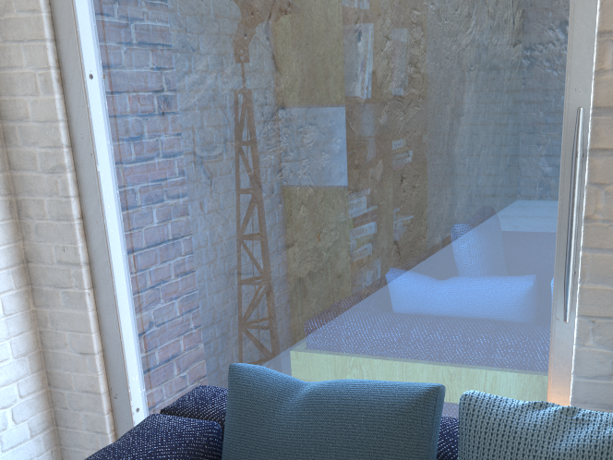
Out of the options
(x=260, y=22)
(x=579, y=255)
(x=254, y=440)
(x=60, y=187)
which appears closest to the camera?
(x=254, y=440)

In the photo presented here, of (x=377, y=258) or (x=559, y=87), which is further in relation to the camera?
(x=377, y=258)

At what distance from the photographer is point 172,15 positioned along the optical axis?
2476mm

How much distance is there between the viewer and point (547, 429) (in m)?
1.55

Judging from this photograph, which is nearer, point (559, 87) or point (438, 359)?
point (559, 87)

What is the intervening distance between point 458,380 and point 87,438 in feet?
4.47

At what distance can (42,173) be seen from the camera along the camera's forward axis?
8.74ft

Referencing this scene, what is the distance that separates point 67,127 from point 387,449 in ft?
5.00

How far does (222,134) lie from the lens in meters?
2.47

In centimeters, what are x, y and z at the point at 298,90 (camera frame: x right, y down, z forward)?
(-2, -37, 234)

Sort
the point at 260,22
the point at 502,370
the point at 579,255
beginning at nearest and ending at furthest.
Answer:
the point at 579,255, the point at 502,370, the point at 260,22

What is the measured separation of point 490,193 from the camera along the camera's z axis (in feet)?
7.05

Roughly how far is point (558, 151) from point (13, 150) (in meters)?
1.67

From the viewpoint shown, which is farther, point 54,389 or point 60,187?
point 54,389

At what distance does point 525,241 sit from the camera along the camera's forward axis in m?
2.13

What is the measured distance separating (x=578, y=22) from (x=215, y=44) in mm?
1001

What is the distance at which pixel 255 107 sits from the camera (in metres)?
2.41

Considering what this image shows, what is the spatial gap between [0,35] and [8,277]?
72 centimetres

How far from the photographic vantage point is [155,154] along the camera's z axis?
2.58 metres

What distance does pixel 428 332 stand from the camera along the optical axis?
228 centimetres

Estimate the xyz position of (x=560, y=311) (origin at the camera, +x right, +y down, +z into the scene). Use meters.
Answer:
(0.66, 0.21, 2.05)

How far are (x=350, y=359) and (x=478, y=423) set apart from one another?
842mm

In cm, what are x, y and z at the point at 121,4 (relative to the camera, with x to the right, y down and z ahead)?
(-53, -63, 254)
